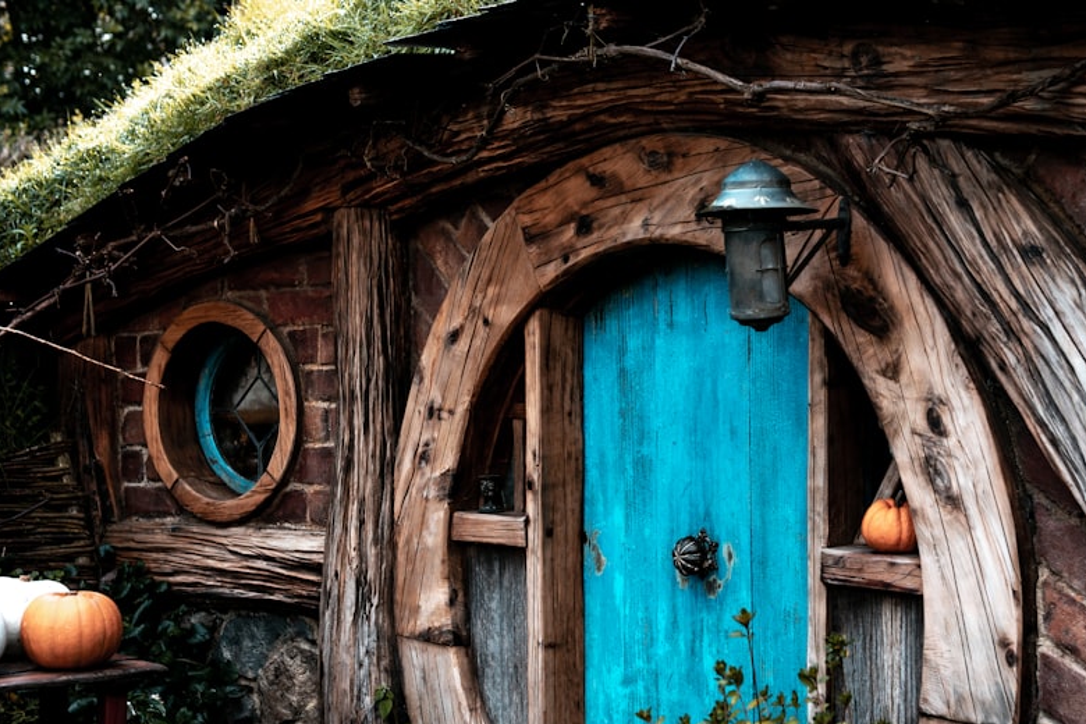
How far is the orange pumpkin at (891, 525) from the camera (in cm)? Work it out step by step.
Endpoints: (860, 532), (915, 532)
True size ≈ 15.0 cm
Size in the image = 915 - 860 = 55 px
Focal length ≈ 1310 px
Depth = focal length × true size / size in the image = 1310 × 15.0 / 55 = 357.3 cm
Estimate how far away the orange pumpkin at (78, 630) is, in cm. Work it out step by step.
Endpoints: (20, 629), (123, 629)
True size ≈ 33.0 cm
Size in the image = 123 - 20 = 103 px
Depth = focal length × true size / size in the image = 1310 × 33.0 / 103 = 419.7 cm
